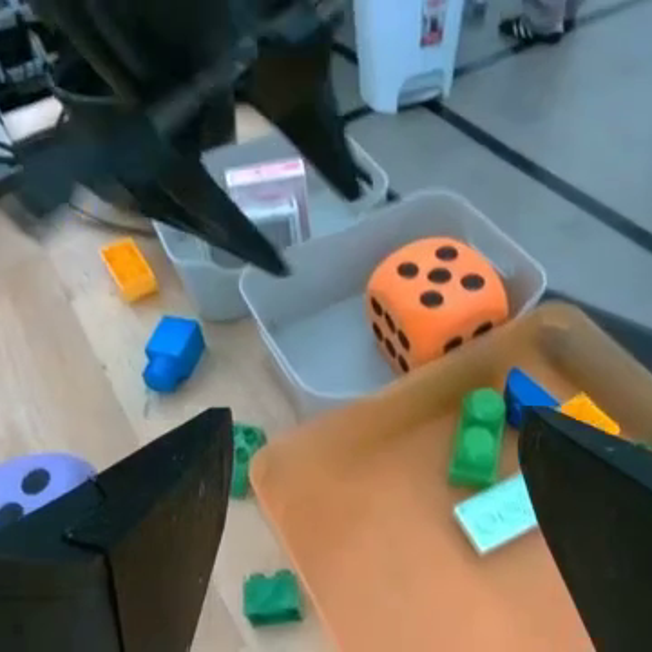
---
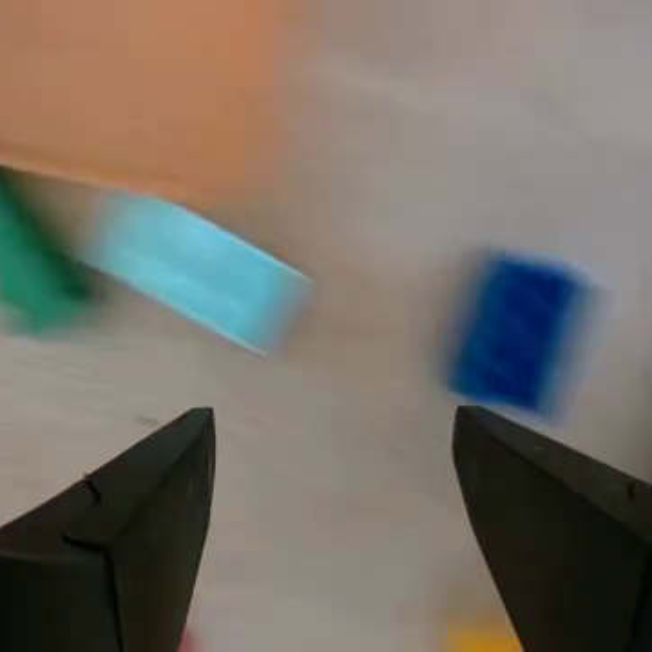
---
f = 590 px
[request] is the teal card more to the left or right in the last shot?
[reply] left
